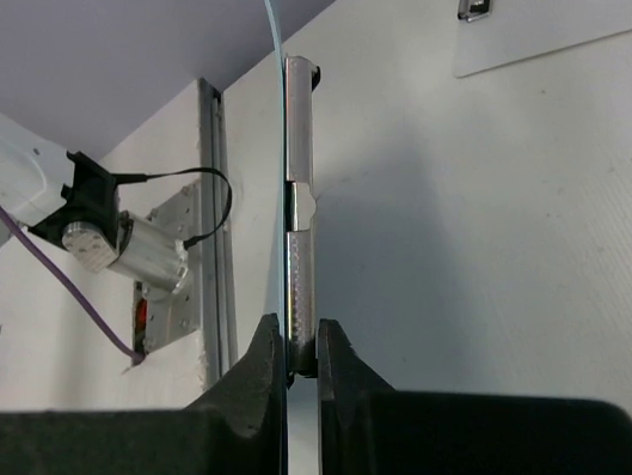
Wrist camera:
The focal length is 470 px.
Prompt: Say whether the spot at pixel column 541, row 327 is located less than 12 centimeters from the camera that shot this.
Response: no

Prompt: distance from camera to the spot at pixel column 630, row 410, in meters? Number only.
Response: 0.248

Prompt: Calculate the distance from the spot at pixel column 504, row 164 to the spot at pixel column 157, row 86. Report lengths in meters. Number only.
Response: 0.535

